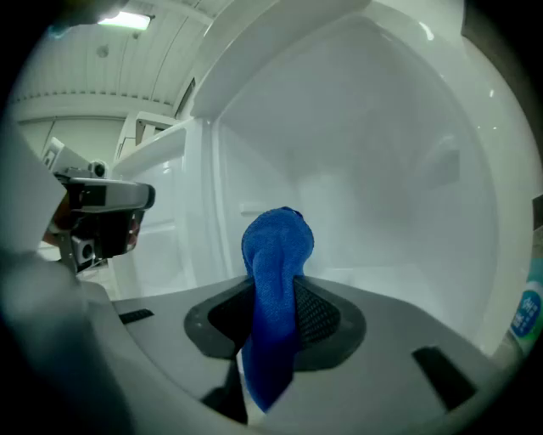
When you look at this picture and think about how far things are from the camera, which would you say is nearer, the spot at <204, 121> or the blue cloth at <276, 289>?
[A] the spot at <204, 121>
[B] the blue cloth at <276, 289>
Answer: B
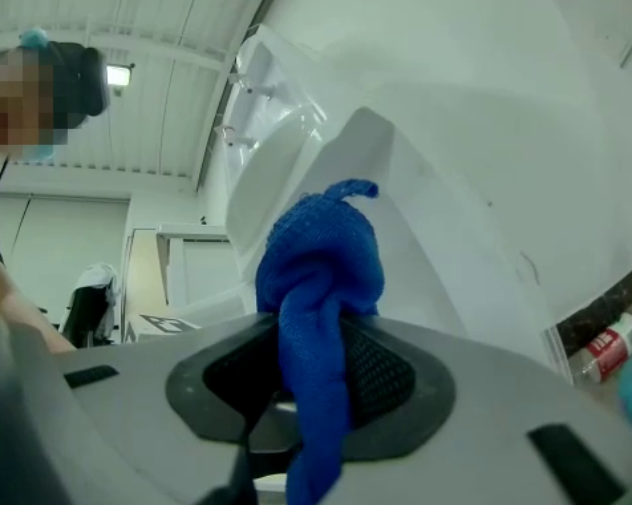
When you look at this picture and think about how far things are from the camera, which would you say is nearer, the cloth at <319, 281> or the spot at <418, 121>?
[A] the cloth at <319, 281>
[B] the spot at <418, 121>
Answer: A
